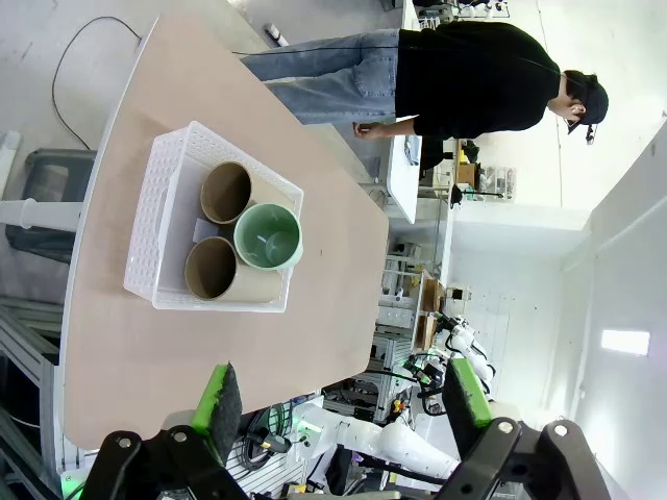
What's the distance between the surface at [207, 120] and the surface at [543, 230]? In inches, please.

Around 164.1 in.

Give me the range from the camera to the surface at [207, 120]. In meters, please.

Depth: 0.508 m.

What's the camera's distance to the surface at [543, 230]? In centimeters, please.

Looks like 379.9 cm.

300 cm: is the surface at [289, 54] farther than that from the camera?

no

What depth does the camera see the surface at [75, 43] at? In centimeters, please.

Depth: 95.1 cm.

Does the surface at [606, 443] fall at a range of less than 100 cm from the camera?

no

